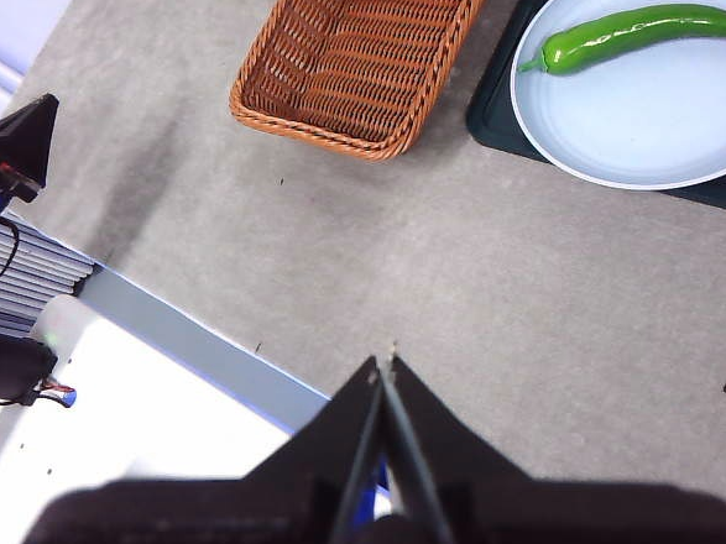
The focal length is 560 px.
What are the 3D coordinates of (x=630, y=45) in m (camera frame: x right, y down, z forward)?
(0.196, -0.167, 0.401)

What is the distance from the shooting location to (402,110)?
1.573 feet

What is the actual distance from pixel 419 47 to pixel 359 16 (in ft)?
0.28

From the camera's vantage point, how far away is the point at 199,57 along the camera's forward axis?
2.087ft

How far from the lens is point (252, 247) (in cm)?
52.5

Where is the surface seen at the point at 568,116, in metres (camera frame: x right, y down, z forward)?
(0.158, -0.120, 0.423)

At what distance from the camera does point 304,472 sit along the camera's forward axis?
0.265 ft

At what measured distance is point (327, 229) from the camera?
19.55 inches

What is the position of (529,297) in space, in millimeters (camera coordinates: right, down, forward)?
(122, 19, 403)

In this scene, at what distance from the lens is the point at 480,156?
1.488 ft

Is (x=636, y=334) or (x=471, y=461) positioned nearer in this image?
(x=471, y=461)

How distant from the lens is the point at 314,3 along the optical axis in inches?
20.91

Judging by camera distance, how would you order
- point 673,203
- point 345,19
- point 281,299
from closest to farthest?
point 673,203, point 281,299, point 345,19

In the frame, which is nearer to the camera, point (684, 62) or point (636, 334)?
point (636, 334)

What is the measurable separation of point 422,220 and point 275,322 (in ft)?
0.51

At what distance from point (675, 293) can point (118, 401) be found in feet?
1.60

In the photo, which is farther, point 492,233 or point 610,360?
point 492,233

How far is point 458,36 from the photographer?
423 millimetres

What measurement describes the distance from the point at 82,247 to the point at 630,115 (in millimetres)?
555

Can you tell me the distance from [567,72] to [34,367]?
56.4cm

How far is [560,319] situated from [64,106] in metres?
0.65

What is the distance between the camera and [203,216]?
562 millimetres

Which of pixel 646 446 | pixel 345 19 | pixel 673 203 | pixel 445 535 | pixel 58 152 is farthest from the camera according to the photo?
pixel 58 152
